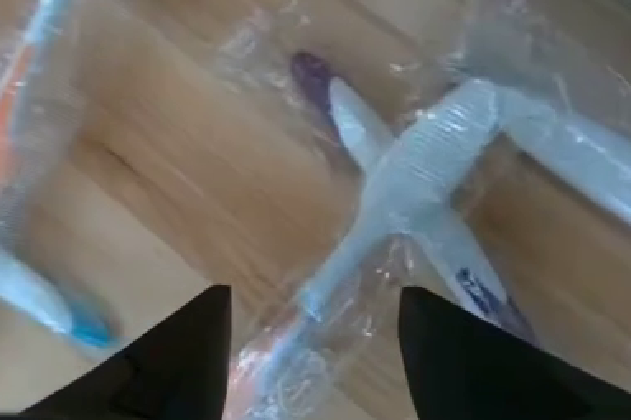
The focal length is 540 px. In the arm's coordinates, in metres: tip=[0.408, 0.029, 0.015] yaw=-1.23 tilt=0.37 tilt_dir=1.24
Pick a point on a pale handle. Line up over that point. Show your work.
Pale handle: at (379, 223)
Going straight down, the gripper lands at: (338, 278)
Error right in the image ≈ 0.009 m
Error up in the image ≈ 0.015 m
Image right, in the arm's axes = (cos(yaw), sin(yaw)) = (cos(-1.23), sin(-1.23)) = (0.334, -0.942)
Image up, in the arm's axes = (-sin(yaw), cos(yaw)) = (0.942, 0.334)
Move = error right × image right + error up × image up = 0.009 × (0.334, -0.942) + 0.015 × (0.942, 0.334) = (0.017, -0.003) m
New position = tip + move = (0.408, 0.029) + (0.017, -0.003) = (0.425, 0.026) m
Distance to move = √(0.017² + (-0.003)²) = 0.017 m
Lined up before the move (within 0.02 m)? 0.017 < 0.02, so yes
